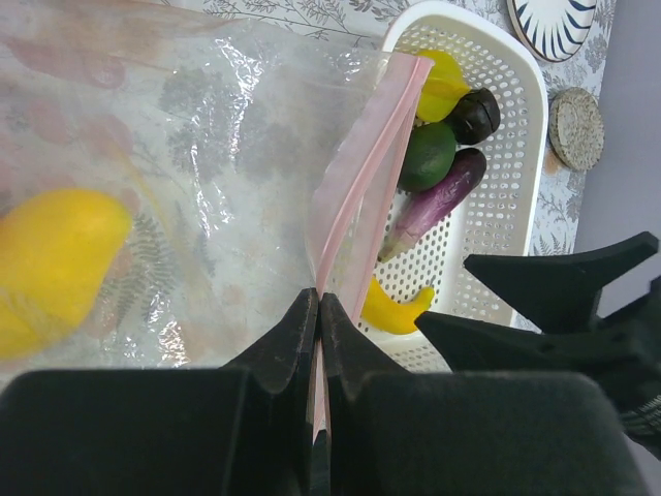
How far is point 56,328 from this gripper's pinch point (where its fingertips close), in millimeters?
186

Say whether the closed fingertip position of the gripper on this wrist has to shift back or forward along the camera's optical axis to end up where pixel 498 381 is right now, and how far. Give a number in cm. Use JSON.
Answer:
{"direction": "back", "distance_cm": 11.6}

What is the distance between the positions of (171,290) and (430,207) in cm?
26.5

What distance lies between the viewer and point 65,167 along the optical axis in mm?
282

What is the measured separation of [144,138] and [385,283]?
0.28 meters

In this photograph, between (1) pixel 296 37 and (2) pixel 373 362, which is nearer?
(2) pixel 373 362

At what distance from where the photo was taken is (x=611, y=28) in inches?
25.49

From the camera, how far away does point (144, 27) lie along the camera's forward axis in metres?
0.29

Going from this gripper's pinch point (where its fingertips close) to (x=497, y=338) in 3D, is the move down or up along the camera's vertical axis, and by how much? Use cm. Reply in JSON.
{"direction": "down", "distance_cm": 3.0}

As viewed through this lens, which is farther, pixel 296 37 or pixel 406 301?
pixel 406 301

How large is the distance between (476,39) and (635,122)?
455mm

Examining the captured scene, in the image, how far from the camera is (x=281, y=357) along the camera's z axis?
8.6 cm

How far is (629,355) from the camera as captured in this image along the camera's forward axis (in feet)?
0.57

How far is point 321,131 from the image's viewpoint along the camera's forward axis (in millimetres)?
387

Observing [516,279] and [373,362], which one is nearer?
[373,362]

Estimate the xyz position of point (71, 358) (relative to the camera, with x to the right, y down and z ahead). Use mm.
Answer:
(-189, 80, 302)

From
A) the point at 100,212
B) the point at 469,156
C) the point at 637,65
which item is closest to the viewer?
the point at 100,212

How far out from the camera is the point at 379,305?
1.330ft

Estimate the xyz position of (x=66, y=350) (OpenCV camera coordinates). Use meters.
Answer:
(-0.191, 0.074, 0.299)

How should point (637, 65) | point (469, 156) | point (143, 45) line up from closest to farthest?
point (143, 45) → point (469, 156) → point (637, 65)

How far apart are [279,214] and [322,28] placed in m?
0.18

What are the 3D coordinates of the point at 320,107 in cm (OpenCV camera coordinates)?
(-0.2, -13.6, 38.2)

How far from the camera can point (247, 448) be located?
1.32 inches

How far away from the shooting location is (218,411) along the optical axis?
3.2cm

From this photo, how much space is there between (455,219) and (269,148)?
258 mm

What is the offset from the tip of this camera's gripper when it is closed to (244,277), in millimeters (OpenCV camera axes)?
(-69, 5, 218)

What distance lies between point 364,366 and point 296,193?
31.4 centimetres
